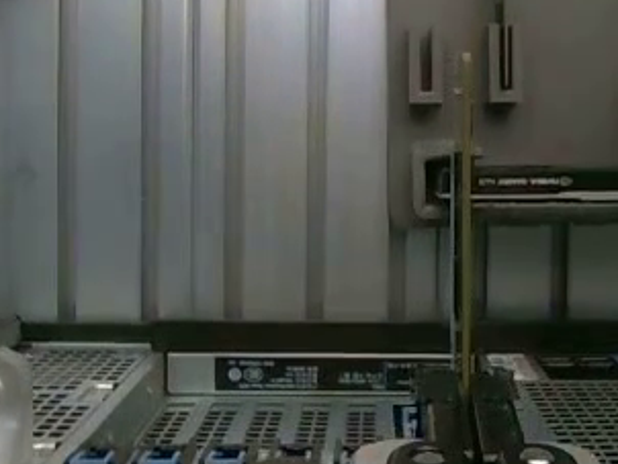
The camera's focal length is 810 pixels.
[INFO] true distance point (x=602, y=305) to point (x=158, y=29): 0.252 meters
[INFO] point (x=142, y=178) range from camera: 0.394 meters
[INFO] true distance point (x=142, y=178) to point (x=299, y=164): 0.075 meters
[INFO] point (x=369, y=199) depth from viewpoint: 0.386 meters
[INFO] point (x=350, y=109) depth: 0.381 meters
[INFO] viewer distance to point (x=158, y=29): 0.385 meters
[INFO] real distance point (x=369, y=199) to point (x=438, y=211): 0.049 meters
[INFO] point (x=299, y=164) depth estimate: 0.387 meters
